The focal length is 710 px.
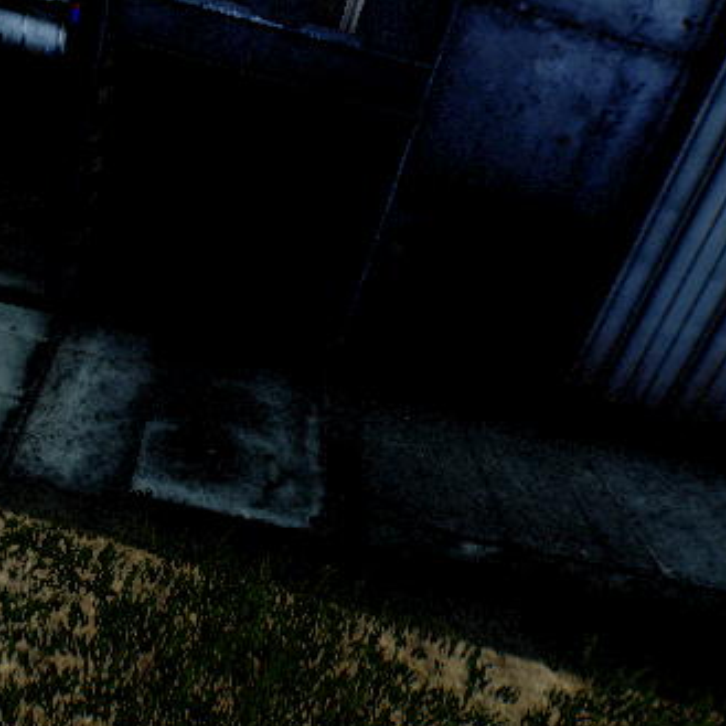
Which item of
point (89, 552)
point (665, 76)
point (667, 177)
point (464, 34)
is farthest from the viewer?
point (667, 177)

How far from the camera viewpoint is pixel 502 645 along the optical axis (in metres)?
8.95

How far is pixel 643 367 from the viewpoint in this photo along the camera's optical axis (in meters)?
12.8

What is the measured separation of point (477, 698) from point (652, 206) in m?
7.38

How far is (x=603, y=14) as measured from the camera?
32.1 feet

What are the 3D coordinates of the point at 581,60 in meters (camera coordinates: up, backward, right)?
(4.33, -10.06, 3.03)

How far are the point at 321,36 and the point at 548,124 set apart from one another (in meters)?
3.61

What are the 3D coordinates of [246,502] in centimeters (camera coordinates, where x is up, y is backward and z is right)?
(-172, -925, -156)

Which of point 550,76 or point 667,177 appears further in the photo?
point 667,177

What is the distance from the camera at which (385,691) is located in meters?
7.68

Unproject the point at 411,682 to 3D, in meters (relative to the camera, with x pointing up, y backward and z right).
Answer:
(-3.30, -8.21, 0.42)

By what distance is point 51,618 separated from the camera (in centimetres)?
714

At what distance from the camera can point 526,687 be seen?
8.77 metres

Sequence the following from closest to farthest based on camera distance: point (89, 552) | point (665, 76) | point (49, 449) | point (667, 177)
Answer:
point (89, 552) → point (49, 449) → point (665, 76) → point (667, 177)

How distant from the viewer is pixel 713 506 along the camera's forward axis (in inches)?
487

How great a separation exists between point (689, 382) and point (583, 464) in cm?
258

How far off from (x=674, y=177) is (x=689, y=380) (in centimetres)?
367

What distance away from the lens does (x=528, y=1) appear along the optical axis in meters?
9.53

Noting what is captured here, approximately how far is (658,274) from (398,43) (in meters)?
5.66

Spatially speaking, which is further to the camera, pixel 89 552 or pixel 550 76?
pixel 550 76

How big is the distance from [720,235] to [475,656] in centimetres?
744

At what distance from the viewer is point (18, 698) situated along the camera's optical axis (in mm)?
6219

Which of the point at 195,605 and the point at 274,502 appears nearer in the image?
the point at 195,605
